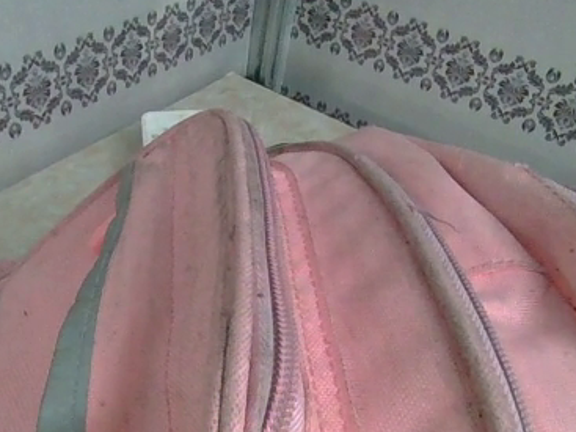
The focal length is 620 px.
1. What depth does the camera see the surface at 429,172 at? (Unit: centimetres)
19.4 centimetres from the camera.
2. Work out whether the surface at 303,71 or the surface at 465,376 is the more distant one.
The surface at 303,71 is the more distant one.
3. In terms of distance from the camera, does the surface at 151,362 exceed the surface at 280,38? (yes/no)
No
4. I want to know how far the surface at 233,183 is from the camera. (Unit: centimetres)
Around 14.8 centimetres.
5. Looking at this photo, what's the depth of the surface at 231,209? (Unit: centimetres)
That's 14.0 centimetres.
